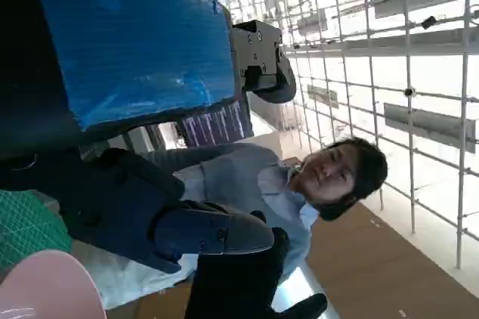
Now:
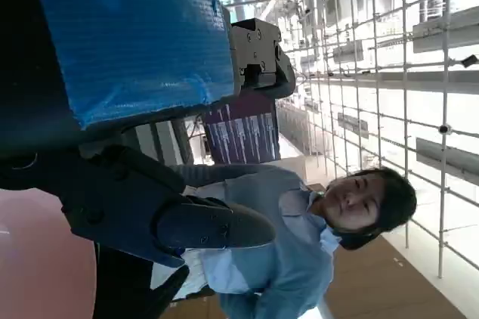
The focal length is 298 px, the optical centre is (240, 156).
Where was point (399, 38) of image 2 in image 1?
[360, 4]
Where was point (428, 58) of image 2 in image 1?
[389, 23]
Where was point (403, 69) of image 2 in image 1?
[366, 36]
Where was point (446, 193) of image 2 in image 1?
[414, 153]
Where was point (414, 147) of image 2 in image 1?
[382, 112]
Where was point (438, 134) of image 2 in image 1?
[404, 98]
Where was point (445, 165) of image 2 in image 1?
[412, 127]
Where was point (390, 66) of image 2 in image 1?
[354, 33]
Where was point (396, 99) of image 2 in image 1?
[362, 66]
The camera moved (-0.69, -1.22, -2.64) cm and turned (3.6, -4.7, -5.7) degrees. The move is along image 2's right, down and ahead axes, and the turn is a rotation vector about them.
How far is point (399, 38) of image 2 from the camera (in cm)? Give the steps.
Match in image 1: (360, 4)
Lens distortion: small
Corrected for the turn = (360, 4) rotated by (-3.6, 4.7, 5.7) degrees = (399, 35)
Disparity in y = 35 − 38 = -3 px, too small to triangulate
Depth ≈ 302.3 cm
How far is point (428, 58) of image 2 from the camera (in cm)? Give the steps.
Match in image 1: (389, 23)
Lens distortion: small
Corrected for the turn = (389, 23) rotated by (-3.6, 4.7, 5.7) degrees = (429, 56)
Disparity in y = 56 − 58 = -2 px, too small to triangulate
Depth ≈ 271.4 cm
